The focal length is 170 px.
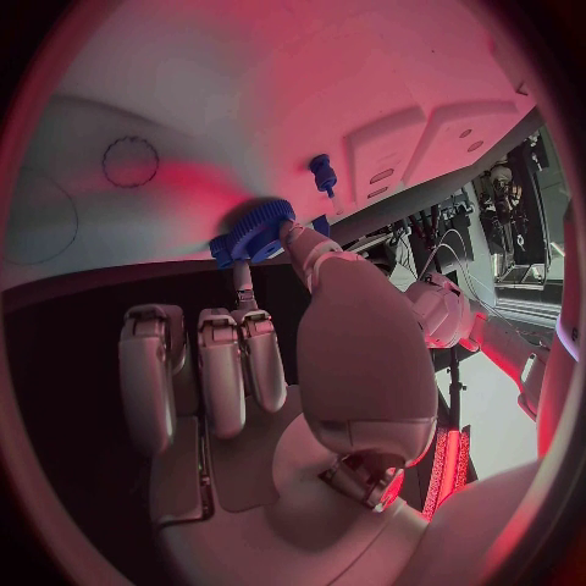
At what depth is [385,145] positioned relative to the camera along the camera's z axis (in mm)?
78

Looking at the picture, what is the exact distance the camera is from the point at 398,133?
68 millimetres

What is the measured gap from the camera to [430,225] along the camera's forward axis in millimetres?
550

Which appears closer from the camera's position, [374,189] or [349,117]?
[349,117]

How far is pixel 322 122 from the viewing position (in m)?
0.06

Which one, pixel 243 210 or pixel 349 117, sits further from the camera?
pixel 243 210

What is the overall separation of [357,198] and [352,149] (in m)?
0.08

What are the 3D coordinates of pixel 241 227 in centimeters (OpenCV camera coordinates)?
(-3.6, -4.0, 11.8)

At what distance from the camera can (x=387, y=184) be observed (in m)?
0.14

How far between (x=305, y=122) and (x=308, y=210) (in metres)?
0.10

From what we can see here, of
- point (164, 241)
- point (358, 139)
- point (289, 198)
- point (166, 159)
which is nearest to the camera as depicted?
point (166, 159)

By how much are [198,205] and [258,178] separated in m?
0.04

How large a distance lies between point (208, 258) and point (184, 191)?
0.10 metres

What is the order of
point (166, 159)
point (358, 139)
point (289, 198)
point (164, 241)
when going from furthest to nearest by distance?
point (289, 198), point (164, 241), point (358, 139), point (166, 159)

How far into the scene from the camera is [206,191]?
79 mm

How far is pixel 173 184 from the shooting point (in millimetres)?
62

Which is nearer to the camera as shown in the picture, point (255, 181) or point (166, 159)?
point (166, 159)

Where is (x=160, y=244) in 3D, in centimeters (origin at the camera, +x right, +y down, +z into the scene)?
(-9.5, -2.9, 9.8)

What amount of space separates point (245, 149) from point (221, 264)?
9.2 cm

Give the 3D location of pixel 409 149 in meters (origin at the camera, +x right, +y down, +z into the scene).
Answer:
(0.092, -0.087, 0.086)

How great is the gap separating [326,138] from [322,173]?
18mm

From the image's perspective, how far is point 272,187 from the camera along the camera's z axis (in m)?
0.10

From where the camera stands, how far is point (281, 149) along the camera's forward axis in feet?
0.24
